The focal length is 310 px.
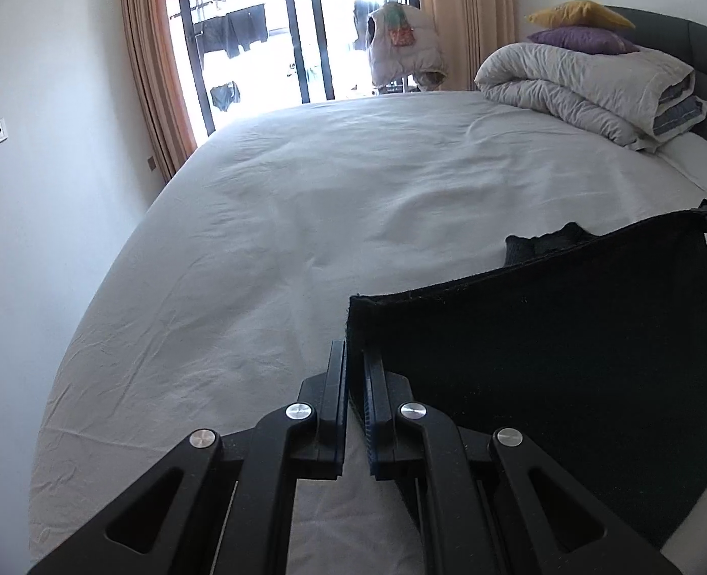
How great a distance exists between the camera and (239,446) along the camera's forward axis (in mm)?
66

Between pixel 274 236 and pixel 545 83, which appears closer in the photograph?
pixel 274 236

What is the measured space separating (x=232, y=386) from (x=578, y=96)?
4.163 feet

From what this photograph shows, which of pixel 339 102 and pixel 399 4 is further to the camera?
pixel 399 4

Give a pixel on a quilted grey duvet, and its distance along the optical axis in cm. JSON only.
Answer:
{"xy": [587, 84], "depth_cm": 65.2}

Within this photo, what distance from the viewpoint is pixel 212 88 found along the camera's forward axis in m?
1.921

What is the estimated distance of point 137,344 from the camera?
0.262m

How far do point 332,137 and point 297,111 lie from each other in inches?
19.63

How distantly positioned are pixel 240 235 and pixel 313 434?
1.193ft

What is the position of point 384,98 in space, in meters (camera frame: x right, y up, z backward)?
(0.128, 0.790, -1.136)

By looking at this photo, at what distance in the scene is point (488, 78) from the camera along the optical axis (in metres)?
1.072

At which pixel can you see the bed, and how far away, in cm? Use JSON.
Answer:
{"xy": [344, 226], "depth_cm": 38.5}

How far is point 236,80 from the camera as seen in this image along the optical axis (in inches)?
76.61

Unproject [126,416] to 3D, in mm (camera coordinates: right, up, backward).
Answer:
(-200, -117, -203)

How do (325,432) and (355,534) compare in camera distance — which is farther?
(355,534)

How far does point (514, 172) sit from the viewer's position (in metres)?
0.479

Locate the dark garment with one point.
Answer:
(567, 348)

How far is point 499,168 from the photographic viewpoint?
49.7 centimetres

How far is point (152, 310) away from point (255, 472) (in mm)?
317

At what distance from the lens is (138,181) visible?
60.74 inches
